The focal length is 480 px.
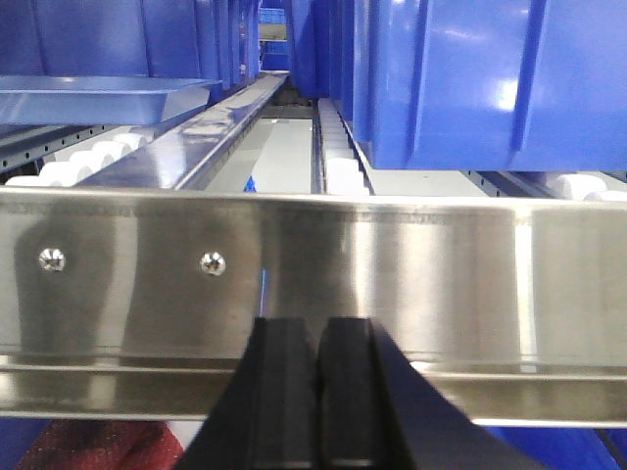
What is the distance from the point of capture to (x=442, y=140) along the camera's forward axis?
1.000ft

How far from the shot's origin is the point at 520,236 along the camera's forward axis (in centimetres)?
18.7

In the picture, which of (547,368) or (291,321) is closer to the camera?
(291,321)

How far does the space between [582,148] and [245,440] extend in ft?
1.021

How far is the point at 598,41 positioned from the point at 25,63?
622mm

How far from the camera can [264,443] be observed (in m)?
0.070

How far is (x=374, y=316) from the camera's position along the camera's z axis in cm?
18.6

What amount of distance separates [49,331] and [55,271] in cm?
2.6

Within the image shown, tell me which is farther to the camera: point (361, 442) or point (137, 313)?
point (137, 313)

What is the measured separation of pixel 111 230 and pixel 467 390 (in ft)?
0.489

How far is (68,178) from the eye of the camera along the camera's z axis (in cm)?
22.9

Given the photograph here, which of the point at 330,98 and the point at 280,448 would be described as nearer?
the point at 280,448

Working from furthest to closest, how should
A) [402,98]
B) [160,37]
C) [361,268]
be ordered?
[160,37] > [402,98] > [361,268]

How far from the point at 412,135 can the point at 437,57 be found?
0.154ft

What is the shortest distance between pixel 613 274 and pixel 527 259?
0.117 ft

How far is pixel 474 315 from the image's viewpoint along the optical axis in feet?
0.633

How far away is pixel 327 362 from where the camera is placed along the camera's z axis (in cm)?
9.3

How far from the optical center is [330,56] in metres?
0.691

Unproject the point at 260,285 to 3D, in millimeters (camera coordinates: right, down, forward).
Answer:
(-21, 26, 188)

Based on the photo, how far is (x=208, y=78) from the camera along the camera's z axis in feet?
2.077

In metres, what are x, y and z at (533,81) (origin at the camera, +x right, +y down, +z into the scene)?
(0.131, -0.082, 0.289)

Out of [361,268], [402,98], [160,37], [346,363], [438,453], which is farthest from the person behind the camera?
[160,37]

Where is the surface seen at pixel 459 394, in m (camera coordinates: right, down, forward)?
(0.056, 0.067, 0.187)
